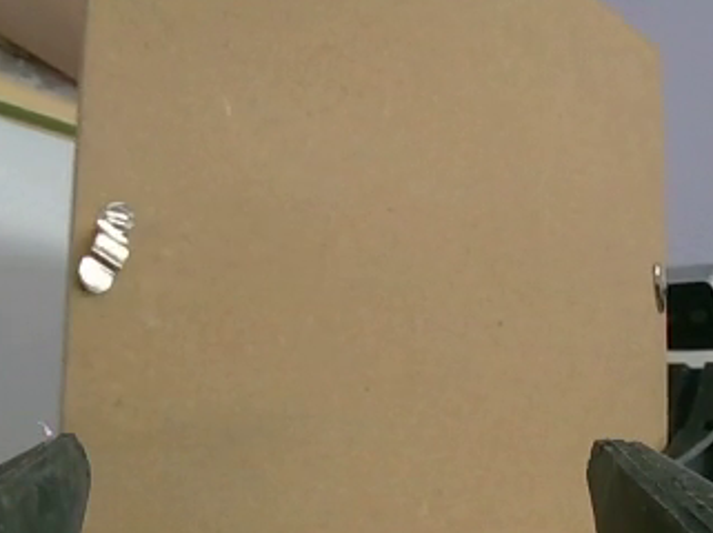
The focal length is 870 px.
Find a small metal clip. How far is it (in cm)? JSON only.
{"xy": [105, 256], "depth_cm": 19.7}
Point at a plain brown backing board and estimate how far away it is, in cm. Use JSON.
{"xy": [378, 134], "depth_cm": 26.5}
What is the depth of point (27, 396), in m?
0.456
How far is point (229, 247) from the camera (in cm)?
22.1
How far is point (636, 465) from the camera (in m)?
0.129
